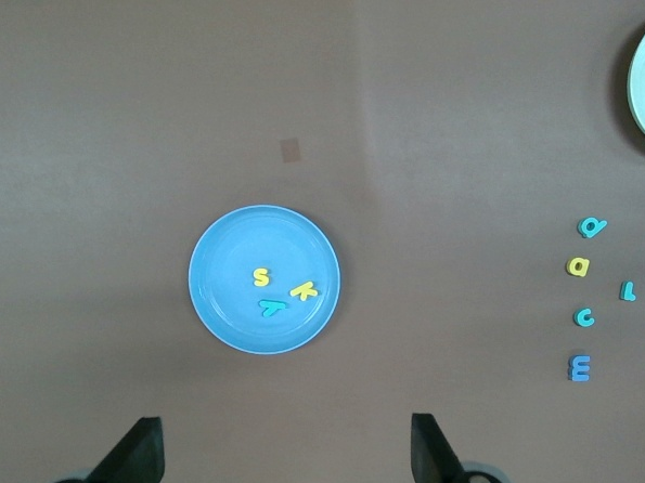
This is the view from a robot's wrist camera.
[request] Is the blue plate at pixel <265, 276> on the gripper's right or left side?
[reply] left
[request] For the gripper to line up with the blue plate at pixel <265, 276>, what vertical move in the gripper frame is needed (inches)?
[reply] up by 0.4
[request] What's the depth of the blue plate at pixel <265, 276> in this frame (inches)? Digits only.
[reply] 22.1
